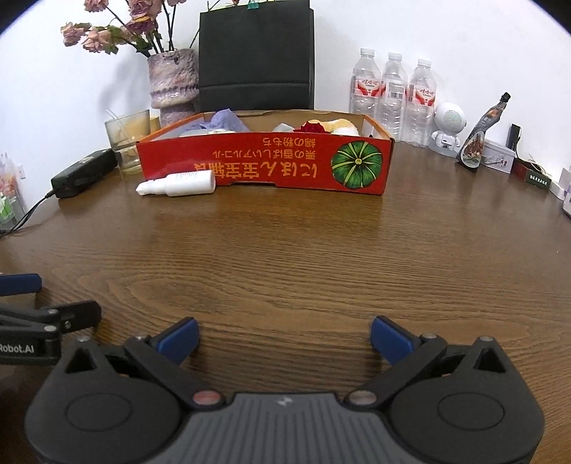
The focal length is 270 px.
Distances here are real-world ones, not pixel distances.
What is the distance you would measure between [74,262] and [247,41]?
0.511 meters

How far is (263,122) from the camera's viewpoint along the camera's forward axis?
46.1 centimetres

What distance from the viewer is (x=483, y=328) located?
147 millimetres

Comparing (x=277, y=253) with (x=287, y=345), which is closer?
(x=287, y=345)

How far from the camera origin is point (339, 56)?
485 millimetres

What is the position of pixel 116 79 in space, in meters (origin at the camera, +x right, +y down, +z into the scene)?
(-0.543, -0.563, 0.573)

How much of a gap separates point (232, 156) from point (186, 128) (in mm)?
197

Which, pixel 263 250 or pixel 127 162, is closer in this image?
pixel 263 250

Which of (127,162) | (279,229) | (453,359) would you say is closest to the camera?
(453,359)

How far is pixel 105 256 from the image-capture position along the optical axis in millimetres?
212

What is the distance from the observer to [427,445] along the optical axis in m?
0.037

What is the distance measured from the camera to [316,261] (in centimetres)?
20.6

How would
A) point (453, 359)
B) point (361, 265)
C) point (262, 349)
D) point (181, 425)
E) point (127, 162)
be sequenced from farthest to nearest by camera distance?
point (127, 162) > point (361, 265) > point (262, 349) > point (453, 359) > point (181, 425)

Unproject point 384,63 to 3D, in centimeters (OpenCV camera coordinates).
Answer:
(22.8, -45.1, 46.9)

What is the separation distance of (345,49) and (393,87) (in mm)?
147

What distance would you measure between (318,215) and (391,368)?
8.15 inches

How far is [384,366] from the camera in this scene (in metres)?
0.134

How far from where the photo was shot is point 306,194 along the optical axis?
0.979 ft

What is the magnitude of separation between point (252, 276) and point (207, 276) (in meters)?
0.034

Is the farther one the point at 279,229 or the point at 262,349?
the point at 279,229

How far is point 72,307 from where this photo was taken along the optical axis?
124mm

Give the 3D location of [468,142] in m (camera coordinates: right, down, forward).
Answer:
(0.394, -0.247, 0.440)

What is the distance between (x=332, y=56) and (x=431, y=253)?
542mm
